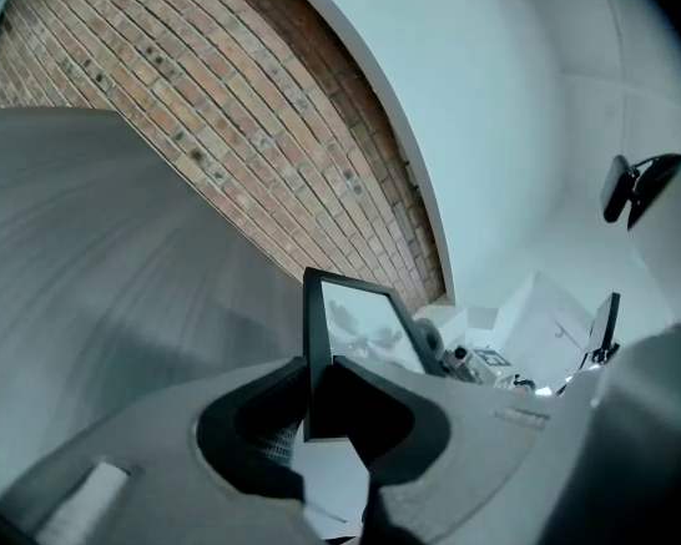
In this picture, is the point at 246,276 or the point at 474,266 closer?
the point at 246,276

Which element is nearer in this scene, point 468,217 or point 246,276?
point 246,276

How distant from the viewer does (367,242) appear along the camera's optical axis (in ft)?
2.844

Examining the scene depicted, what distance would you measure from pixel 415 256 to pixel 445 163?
0.529 metres

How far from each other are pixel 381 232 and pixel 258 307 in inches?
24.81

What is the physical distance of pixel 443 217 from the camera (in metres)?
0.754

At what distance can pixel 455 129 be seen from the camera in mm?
539

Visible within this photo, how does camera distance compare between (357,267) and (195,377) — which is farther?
(357,267)

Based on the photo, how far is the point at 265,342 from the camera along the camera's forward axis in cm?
40.8

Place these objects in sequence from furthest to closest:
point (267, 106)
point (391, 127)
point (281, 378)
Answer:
point (391, 127) → point (267, 106) → point (281, 378)

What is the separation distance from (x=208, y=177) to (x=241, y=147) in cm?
14.8

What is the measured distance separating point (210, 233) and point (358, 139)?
592 millimetres

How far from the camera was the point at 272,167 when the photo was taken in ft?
1.823

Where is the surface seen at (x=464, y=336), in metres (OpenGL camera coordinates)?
(1.258, -0.643, -1.702)

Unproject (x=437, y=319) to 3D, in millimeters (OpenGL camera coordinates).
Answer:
(711, -349, -1304)

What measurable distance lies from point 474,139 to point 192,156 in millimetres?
1040

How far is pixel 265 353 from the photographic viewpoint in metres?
0.383

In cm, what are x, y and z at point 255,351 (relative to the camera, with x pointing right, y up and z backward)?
(-17.9, -17.0, -36.1)

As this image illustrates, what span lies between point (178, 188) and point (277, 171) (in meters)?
0.322

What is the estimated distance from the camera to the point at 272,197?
2.011 ft

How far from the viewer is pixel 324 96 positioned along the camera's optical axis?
475 millimetres

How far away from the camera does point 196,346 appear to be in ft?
0.806

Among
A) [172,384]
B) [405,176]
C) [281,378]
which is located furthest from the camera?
[405,176]
